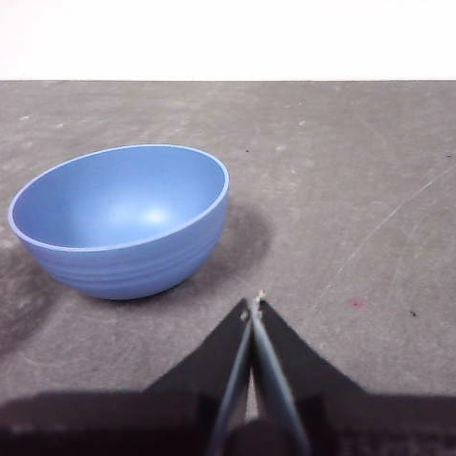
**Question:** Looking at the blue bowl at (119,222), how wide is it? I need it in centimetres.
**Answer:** Probably around 13.5 centimetres.

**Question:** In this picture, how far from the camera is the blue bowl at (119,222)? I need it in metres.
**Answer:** The depth is 0.362 metres.

